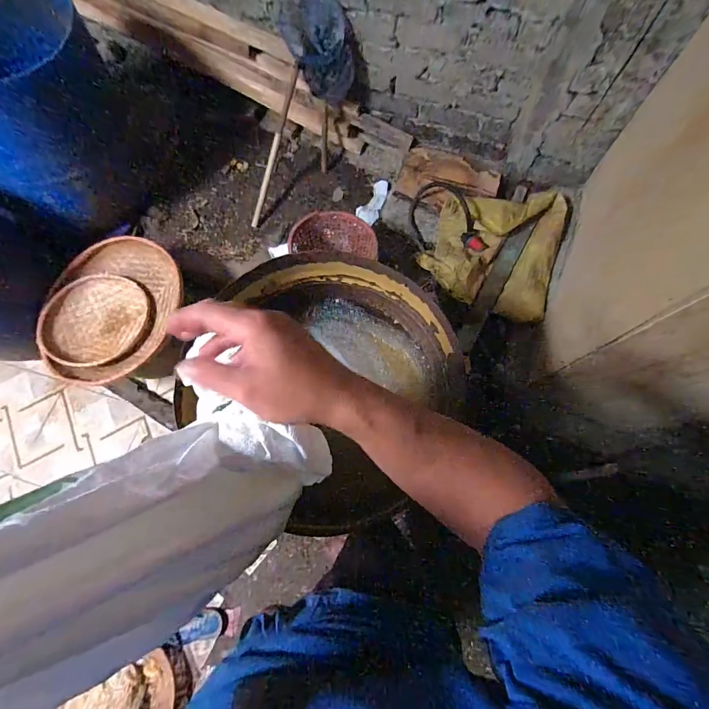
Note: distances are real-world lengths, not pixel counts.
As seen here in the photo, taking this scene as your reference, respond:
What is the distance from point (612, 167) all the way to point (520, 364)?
69.5 cm

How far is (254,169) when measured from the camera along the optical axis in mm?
1646

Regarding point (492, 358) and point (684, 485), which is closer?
point (684, 485)

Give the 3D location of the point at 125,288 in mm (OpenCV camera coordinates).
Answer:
(-888, -256, 1425)

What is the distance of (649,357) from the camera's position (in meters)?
0.834

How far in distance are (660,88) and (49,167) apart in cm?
191.3

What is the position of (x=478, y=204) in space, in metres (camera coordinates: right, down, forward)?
(0.476, -0.574, 1.407)

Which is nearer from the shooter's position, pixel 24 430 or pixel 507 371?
pixel 507 371

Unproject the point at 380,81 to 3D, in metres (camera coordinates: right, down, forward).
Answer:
(0.096, -1.015, 1.368)

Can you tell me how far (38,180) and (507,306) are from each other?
67.06 inches

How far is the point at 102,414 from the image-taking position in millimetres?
1596

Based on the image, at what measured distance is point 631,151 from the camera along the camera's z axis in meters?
1.089

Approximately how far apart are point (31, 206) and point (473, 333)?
1.640 meters

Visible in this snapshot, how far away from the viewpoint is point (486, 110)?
4.402 feet

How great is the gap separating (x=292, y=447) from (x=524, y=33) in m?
1.384

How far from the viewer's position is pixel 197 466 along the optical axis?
0.322 m

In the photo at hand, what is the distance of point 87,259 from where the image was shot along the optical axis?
1.419m

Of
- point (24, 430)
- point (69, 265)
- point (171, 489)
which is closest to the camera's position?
point (171, 489)

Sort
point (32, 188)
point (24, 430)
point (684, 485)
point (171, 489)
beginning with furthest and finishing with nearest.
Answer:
point (24, 430), point (32, 188), point (684, 485), point (171, 489)

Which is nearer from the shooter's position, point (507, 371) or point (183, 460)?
point (183, 460)

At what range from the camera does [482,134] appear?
4.664 feet

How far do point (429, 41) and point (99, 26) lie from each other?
143.3 cm

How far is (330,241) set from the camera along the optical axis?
131.8cm
